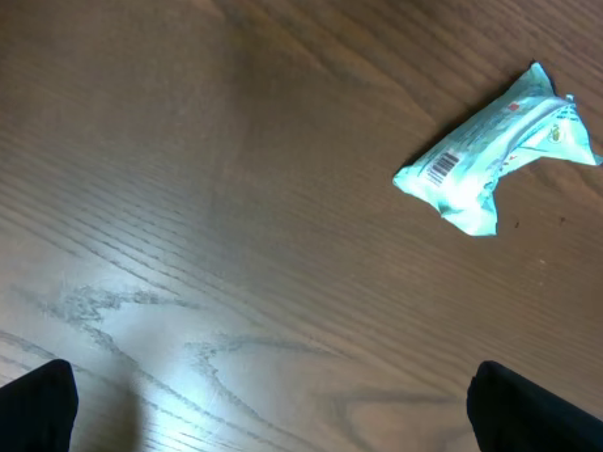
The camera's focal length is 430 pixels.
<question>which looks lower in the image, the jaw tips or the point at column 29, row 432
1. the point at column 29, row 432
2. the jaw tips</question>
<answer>1</answer>
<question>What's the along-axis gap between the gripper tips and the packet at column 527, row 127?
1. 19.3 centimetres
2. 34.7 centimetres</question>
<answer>1</answer>
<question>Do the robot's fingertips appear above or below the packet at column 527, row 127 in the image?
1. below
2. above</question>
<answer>1</answer>
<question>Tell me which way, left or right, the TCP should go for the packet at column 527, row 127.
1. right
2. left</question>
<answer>1</answer>
